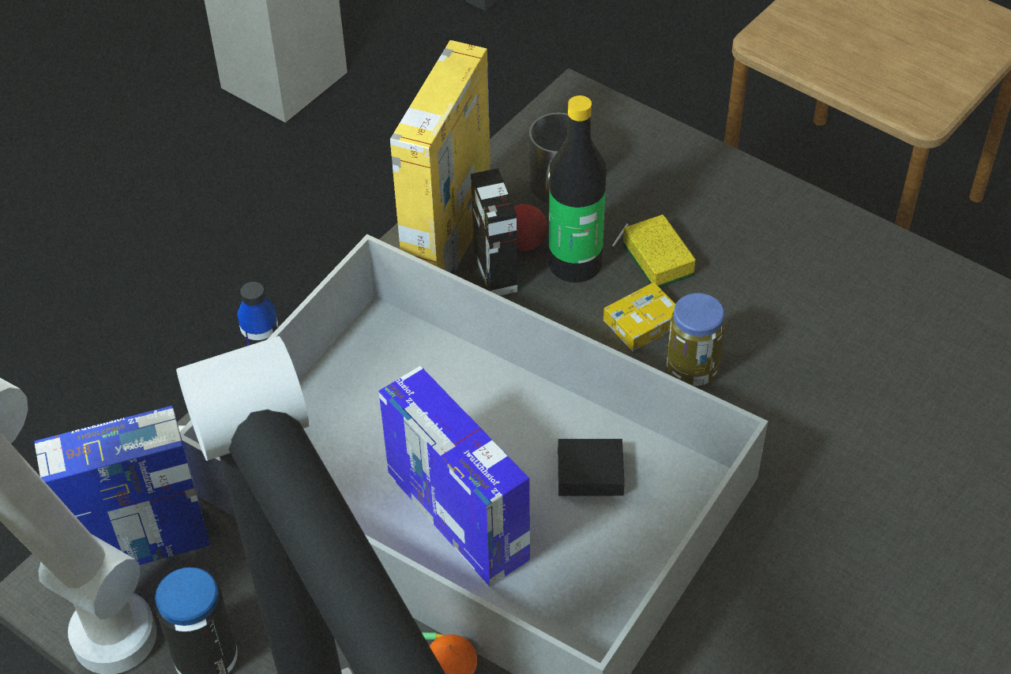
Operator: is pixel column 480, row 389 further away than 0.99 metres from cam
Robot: Yes
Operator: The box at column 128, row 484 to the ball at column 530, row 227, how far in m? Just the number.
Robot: 0.70
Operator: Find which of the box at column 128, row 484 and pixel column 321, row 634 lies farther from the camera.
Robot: box at column 128, row 484
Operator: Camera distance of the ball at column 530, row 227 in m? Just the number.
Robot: 2.27
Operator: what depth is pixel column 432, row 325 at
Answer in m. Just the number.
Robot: 2.23
